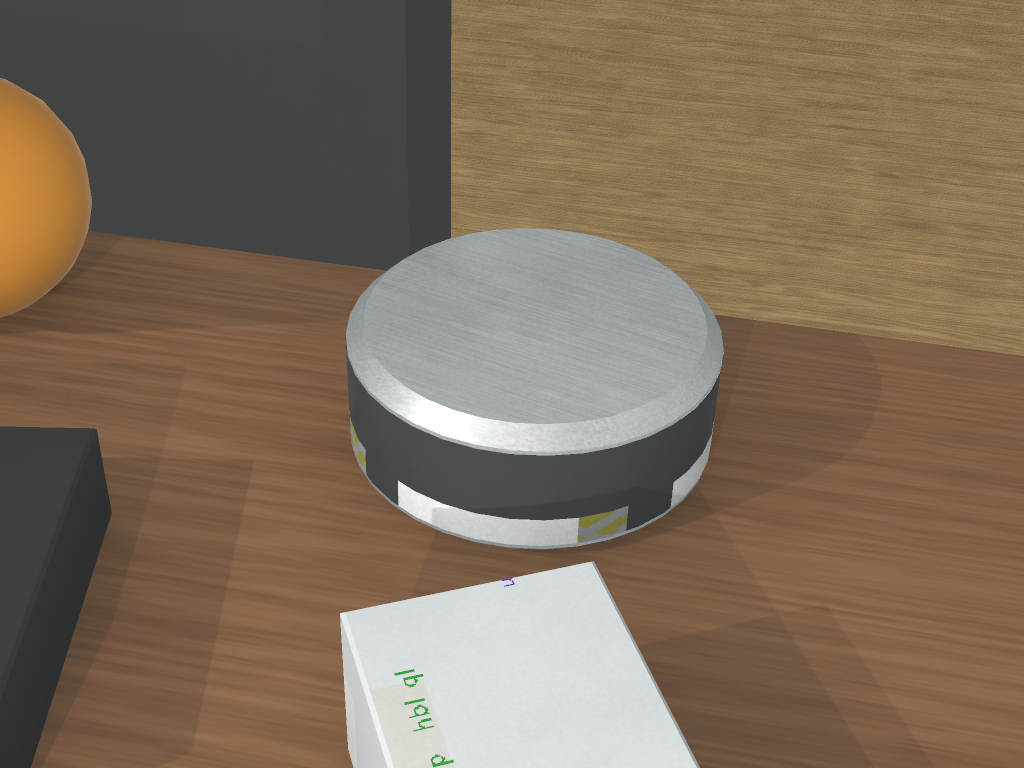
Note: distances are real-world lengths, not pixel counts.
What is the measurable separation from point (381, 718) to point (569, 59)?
6.963 ft

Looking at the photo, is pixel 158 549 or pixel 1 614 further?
pixel 158 549

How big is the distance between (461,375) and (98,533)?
8.5cm

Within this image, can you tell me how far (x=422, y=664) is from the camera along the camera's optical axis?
0.813 ft

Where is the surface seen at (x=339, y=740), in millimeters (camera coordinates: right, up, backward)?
(-33, -67, -282)

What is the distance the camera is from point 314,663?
29.7 cm

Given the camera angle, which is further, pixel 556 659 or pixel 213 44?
pixel 213 44

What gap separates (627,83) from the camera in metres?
2.22

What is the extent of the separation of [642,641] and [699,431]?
0.05m

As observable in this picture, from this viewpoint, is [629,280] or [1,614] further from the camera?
[629,280]

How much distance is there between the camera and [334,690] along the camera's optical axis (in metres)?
0.29

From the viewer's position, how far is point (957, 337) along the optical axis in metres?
1.72

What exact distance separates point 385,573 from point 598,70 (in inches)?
79.22

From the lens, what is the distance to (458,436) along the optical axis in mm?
306

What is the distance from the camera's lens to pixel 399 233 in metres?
1.58

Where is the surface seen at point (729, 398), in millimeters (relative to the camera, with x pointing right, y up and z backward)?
(54, -4, -370)

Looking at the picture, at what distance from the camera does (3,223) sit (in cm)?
35.5
